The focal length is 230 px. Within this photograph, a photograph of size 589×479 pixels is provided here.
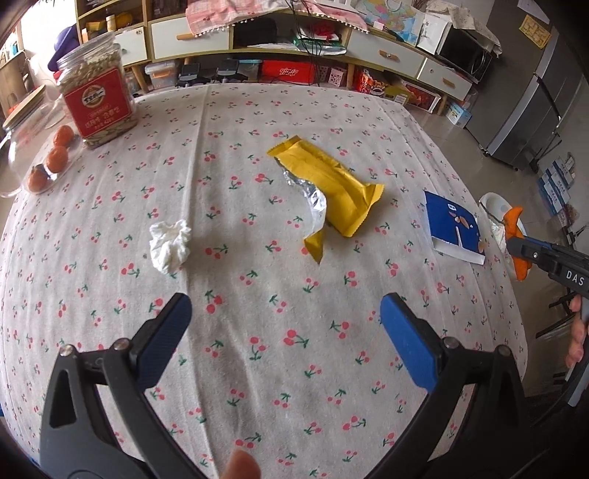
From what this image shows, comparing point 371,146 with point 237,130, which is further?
point 371,146

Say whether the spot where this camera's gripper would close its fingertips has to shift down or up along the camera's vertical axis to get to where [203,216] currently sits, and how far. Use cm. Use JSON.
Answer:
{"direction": "up", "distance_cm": 4.8}

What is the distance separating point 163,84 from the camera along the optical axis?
0.86 m

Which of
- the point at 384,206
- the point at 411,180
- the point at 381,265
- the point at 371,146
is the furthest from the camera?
the point at 371,146

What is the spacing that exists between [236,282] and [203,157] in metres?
0.14

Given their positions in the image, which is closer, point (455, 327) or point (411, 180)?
point (455, 327)

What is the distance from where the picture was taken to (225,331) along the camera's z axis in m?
0.15

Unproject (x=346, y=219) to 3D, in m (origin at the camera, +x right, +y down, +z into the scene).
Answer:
(0.056, -0.011, 0.202)

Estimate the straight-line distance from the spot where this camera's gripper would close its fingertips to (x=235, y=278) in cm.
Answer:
5.4

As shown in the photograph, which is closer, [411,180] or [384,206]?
[384,206]

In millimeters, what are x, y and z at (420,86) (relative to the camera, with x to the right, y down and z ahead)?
(858, -920, 1022)

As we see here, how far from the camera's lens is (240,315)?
0.16 metres

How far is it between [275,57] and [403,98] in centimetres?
73.2

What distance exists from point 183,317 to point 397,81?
1534 millimetres

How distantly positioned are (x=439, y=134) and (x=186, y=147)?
1376 mm

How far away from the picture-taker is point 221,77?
813 millimetres

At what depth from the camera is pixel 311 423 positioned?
0.389 feet

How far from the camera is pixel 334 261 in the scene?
18.8cm

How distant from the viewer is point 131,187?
0.19m

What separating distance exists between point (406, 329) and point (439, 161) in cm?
35.0

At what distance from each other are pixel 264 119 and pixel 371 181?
0.16 m

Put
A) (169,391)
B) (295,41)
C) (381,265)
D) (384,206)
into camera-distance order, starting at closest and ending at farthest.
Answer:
(169,391) < (381,265) < (384,206) < (295,41)

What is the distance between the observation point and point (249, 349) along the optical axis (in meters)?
0.14

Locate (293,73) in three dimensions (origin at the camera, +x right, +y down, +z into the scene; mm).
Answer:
(44, -815, 964)

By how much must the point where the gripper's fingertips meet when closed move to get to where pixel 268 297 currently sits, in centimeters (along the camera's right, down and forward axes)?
(-1.2, 1.5, 3.5)

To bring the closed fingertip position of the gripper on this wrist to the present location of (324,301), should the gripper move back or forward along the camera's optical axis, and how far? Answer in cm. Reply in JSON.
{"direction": "forward", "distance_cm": 3.9}

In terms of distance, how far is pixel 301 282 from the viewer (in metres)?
0.17
